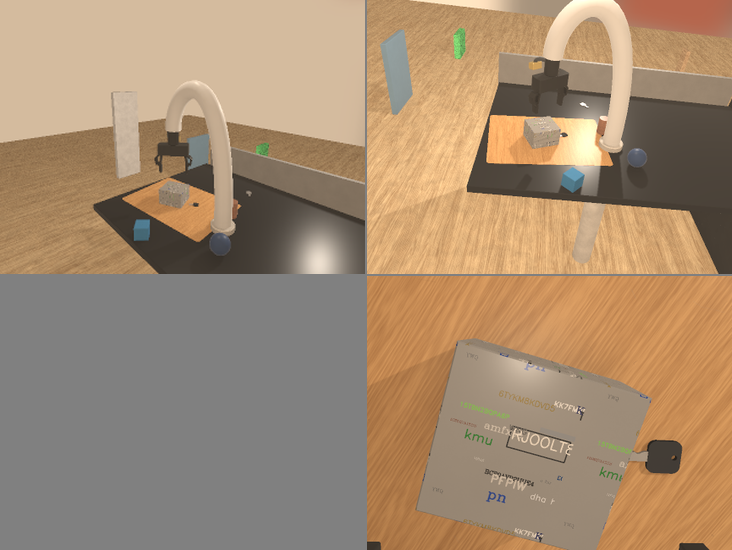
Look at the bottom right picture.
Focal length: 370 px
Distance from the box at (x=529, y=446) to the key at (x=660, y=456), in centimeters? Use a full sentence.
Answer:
In the real scene, the key at (x=660, y=456) and the box at (x=529, y=446) are separated by 11.9cm, point to point.
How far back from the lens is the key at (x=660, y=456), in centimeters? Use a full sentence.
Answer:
The distance between the lens and the key at (x=660, y=456) is 27.1cm.
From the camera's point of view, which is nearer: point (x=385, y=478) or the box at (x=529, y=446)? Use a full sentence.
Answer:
From the camera's viewpoint, the closer of point (x=385, y=478) and the box at (x=529, y=446) is the box at (x=529, y=446).
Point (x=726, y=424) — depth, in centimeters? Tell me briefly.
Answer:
Point (x=726, y=424) has a depth from the camera of 27.3cm.
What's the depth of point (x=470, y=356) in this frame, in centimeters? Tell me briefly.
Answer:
The range from the camera to point (x=470, y=356) is 18.4cm.
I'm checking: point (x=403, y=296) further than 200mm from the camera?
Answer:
yes
